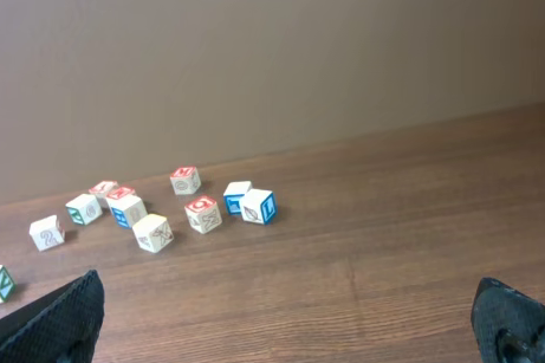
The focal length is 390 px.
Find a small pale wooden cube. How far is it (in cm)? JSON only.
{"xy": [154, 234], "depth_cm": 43.6}
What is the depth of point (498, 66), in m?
0.607
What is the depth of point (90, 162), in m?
0.623
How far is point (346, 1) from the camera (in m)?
0.549
